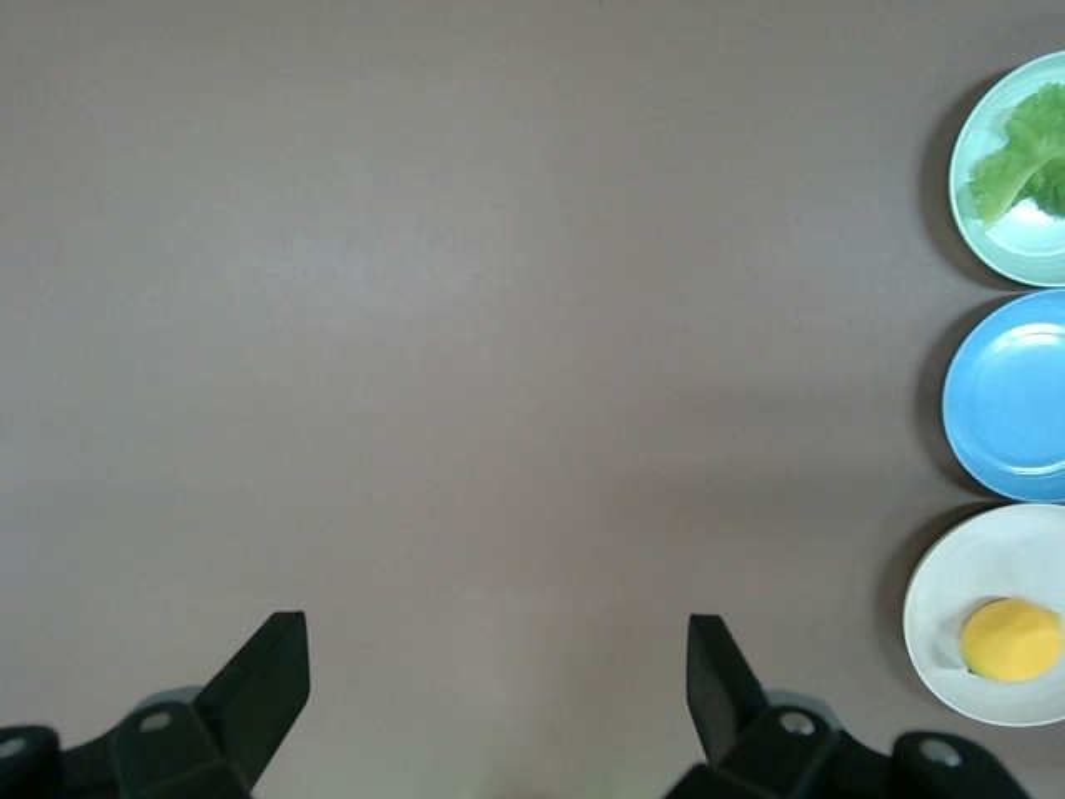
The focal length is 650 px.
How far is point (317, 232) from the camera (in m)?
0.62
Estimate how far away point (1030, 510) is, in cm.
60.4
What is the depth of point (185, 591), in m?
0.68
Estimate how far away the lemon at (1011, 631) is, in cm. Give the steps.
Real size ≈ 7.6 cm
Edge pixels: (1011, 598), (1011, 681)
Size in pixels = 681 - 598 = 83 px
Depth = focal length · real size / size in pixels = 650 · 7.6 / 83 = 59.5 cm
